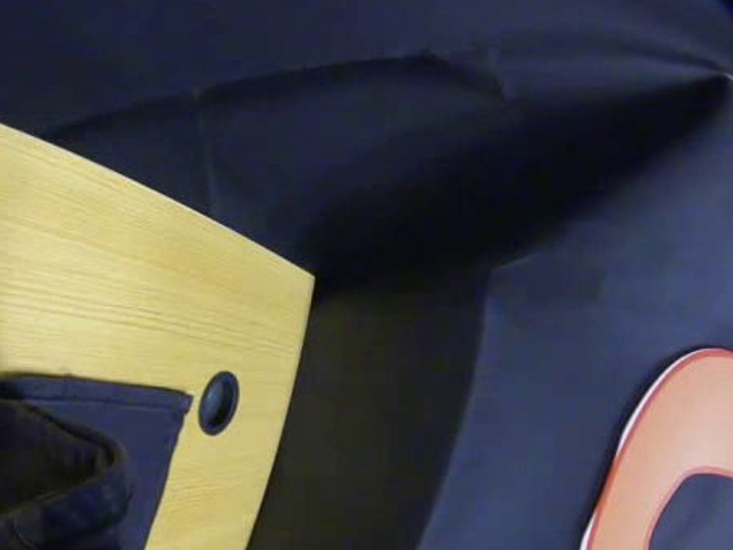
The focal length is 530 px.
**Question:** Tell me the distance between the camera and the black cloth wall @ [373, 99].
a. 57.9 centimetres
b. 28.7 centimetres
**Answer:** a. 57.9 centimetres

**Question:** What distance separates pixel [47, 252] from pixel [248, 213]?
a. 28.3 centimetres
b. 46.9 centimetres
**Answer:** b. 46.9 centimetres

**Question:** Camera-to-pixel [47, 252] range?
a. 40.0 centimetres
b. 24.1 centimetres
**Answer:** b. 24.1 centimetres

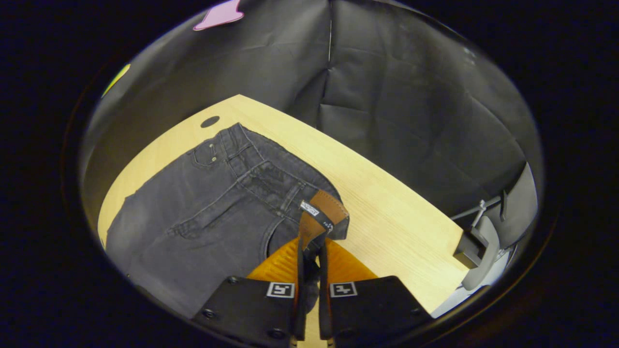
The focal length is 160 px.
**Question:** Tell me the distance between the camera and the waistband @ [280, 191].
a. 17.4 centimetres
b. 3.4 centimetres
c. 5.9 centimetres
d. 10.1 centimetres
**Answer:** a. 17.4 centimetres

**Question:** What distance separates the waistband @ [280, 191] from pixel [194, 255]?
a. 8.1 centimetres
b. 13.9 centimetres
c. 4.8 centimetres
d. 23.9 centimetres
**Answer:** b. 13.9 centimetres

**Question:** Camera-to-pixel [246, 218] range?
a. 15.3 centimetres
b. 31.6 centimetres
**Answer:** a. 15.3 centimetres

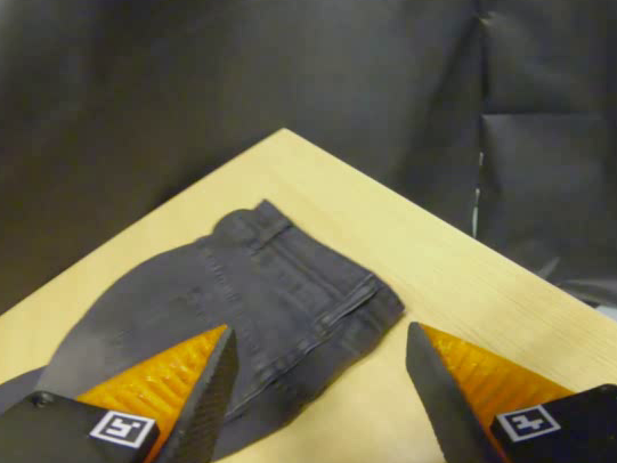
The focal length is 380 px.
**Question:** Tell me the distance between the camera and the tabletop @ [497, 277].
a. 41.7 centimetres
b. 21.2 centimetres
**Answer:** b. 21.2 centimetres

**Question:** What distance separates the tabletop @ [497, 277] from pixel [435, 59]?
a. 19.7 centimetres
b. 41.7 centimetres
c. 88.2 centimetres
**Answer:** b. 41.7 centimetres

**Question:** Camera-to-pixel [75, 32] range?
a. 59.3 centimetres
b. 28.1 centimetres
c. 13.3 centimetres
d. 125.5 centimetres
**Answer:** b. 28.1 centimetres

